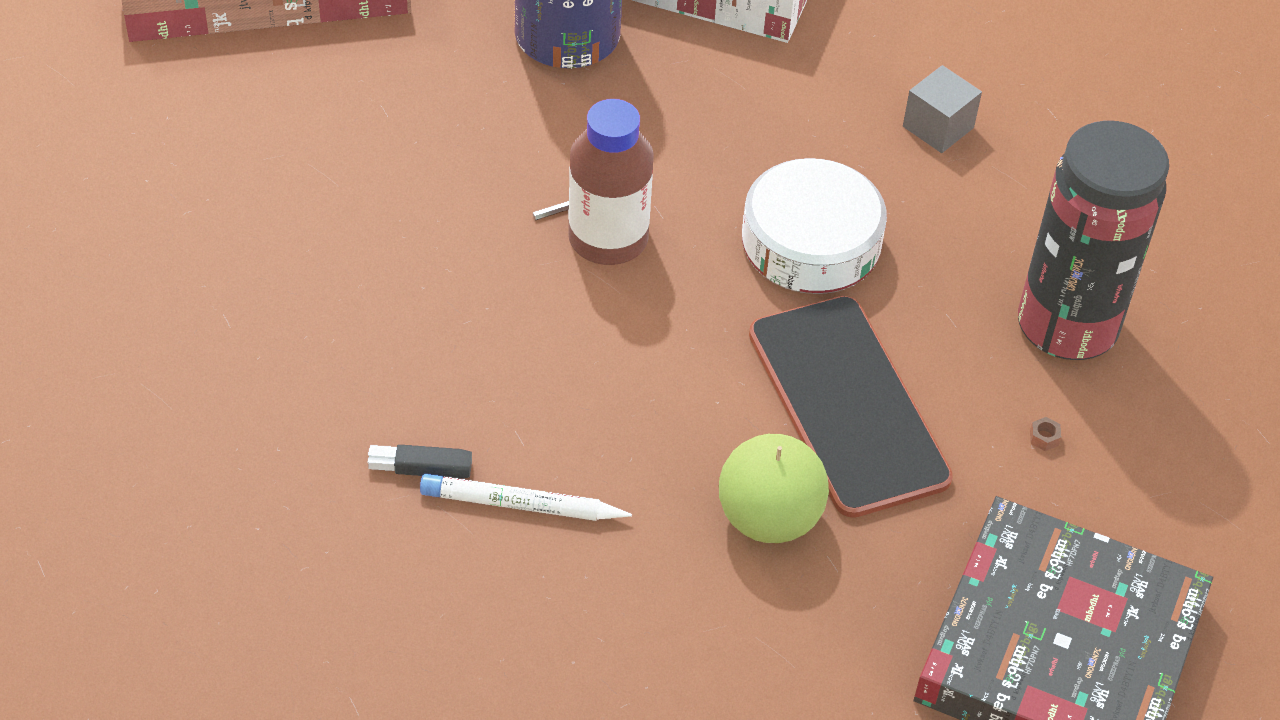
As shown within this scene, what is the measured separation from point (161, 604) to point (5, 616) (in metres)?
0.081

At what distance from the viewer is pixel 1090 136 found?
4.092 feet

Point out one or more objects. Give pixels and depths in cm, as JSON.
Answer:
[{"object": "nut", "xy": [1049, 428], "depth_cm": 130.4}, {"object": "marker", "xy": [518, 498], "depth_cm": 125.1}]

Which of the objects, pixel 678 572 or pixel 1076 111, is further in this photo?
pixel 1076 111

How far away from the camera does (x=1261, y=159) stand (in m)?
1.447

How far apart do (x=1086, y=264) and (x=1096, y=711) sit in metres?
0.255

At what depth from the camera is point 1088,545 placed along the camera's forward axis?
1.227 meters

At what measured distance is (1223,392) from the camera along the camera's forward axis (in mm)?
1330

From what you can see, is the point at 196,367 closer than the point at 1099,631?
No

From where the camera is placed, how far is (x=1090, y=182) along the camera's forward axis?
1227mm

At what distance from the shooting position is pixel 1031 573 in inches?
47.82

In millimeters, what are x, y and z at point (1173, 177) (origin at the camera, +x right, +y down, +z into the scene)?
(336, -115, 1434)

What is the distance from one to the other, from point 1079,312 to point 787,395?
173mm

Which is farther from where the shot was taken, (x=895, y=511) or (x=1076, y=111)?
(x=1076, y=111)

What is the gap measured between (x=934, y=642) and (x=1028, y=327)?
23.5 cm

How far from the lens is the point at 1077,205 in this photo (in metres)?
1.241

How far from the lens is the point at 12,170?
1.399 metres

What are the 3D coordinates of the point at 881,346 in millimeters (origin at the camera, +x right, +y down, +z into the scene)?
(141, -8, 1330)
